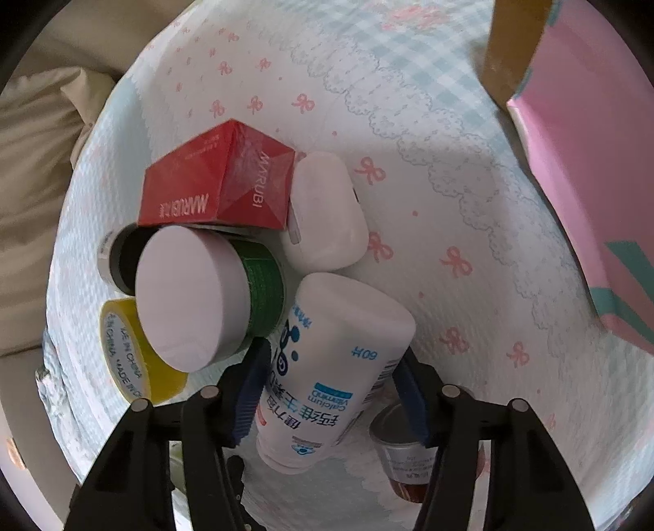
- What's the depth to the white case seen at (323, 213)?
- 4.7 inches.
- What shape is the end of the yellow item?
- Round, like a circle
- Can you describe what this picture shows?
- A black two-fingered gripper is over a cluster of small containers and a carton on a round surface covered with a pale cloth patterned with bows, with a pink panel off to one side.
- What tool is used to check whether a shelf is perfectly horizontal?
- A spirit level
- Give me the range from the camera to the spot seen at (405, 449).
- 3.4 inches.
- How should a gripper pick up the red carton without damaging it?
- Grip opposite sides gently to avoid crushing it
